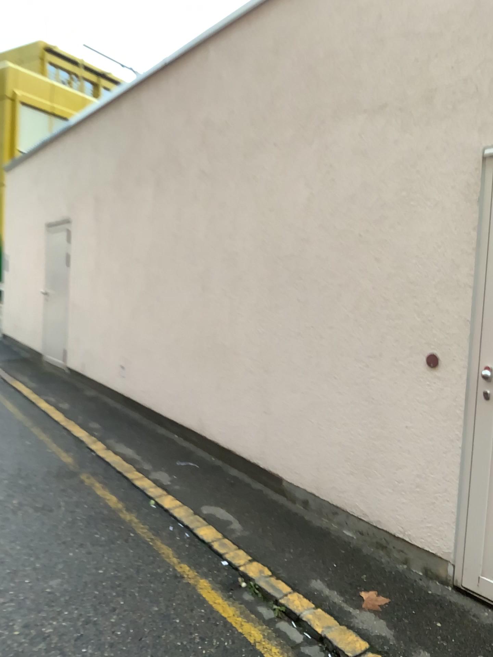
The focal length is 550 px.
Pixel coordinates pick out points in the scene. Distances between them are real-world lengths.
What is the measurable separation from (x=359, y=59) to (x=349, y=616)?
2958 millimetres

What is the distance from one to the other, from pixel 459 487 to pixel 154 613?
1516 mm

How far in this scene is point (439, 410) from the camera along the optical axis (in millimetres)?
2729

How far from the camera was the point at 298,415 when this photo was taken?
3.60m

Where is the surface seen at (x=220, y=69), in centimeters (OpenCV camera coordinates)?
(-20, -202, 440)

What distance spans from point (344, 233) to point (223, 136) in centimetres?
159

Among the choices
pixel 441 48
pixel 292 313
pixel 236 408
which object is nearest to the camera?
pixel 441 48

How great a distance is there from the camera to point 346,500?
3.25 m

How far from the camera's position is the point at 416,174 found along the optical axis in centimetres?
287

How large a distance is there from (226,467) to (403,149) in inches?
103

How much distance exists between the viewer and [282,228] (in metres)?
3.75

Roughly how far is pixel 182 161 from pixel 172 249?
29.9 inches

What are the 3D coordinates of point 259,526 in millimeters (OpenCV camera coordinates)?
(82, 1213, 3260)

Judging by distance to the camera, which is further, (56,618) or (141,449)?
(141,449)

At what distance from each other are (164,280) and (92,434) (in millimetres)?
1525

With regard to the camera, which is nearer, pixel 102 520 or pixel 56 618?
pixel 56 618

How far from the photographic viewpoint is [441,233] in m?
2.73

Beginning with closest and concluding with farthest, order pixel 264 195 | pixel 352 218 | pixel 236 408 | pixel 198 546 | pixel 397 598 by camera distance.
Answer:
1. pixel 397 598
2. pixel 198 546
3. pixel 352 218
4. pixel 264 195
5. pixel 236 408

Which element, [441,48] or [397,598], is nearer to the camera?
[397,598]

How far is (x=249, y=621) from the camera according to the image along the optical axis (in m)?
2.44

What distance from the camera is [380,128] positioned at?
3.07 metres

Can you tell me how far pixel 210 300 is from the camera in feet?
14.5

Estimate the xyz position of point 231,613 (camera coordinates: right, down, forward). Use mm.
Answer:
(-65, 1318, 2484)
